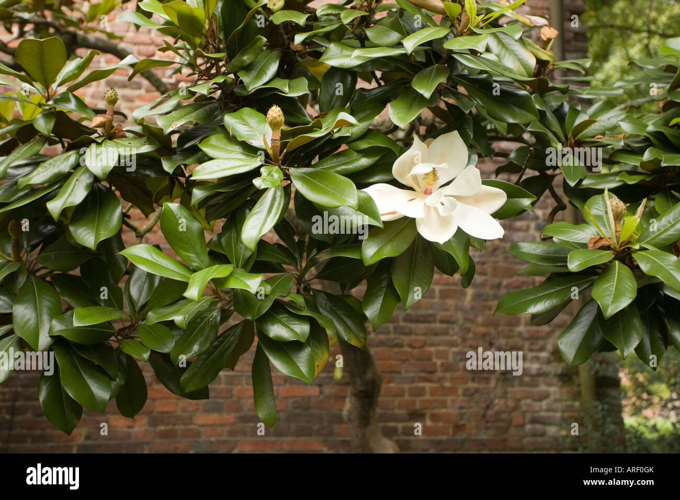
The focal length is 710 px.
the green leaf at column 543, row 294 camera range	125.3cm
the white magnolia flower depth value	111.8cm
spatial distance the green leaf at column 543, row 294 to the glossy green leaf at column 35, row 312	86.8cm
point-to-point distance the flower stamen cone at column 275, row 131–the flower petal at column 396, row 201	22.0cm
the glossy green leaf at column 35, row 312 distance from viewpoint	118.9cm
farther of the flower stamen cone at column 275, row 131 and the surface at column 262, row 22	the surface at column 262, row 22
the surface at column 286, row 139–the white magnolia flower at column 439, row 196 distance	26.0cm
